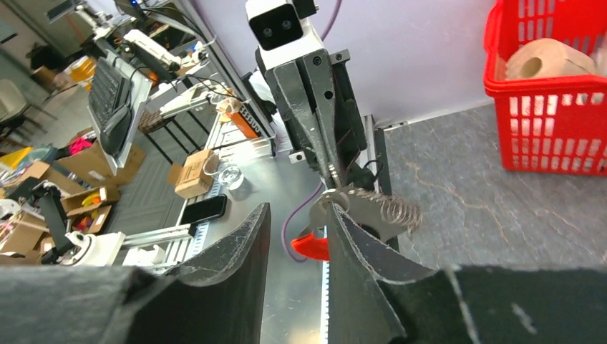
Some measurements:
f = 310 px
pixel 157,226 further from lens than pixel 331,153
yes
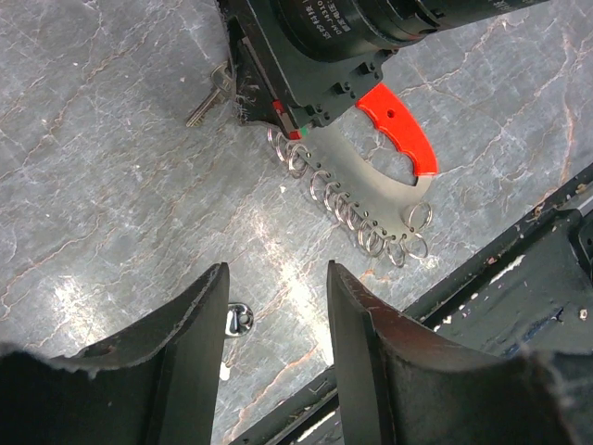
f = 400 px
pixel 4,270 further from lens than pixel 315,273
no
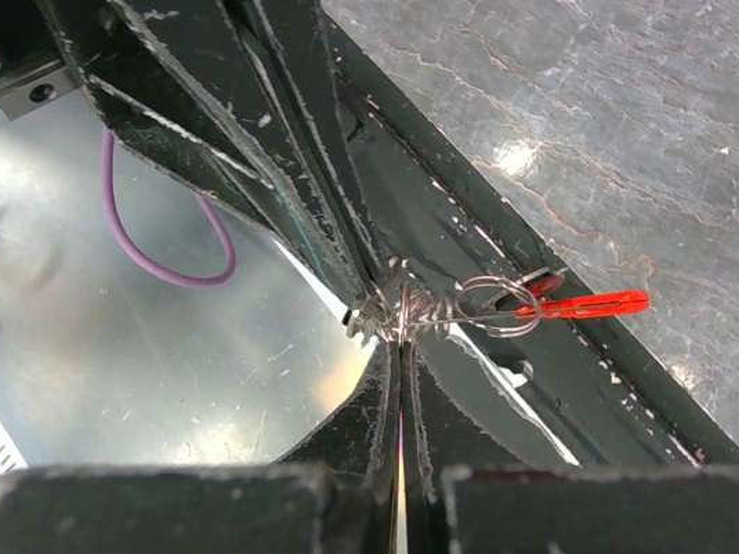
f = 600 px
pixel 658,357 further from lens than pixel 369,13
no
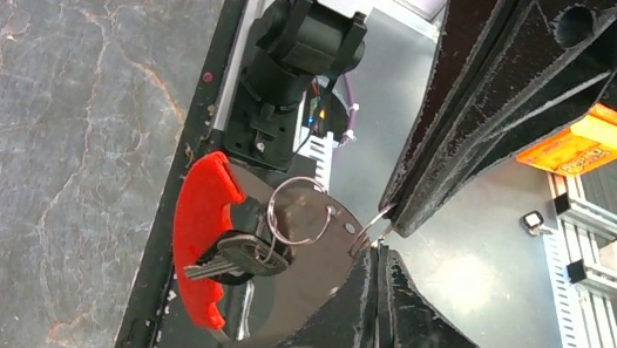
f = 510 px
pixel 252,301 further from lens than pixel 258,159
no
